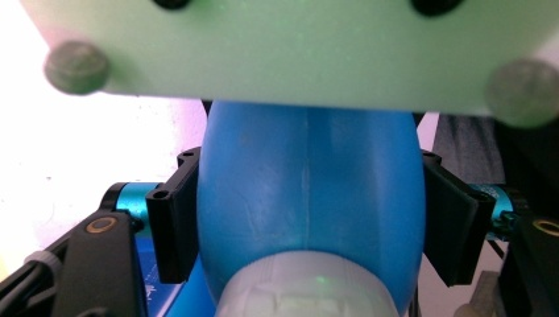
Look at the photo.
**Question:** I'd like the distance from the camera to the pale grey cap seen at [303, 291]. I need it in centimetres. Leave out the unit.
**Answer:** 5

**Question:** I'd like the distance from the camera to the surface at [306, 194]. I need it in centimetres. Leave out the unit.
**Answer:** 6

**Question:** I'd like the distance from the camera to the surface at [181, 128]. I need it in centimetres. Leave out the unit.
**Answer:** 29

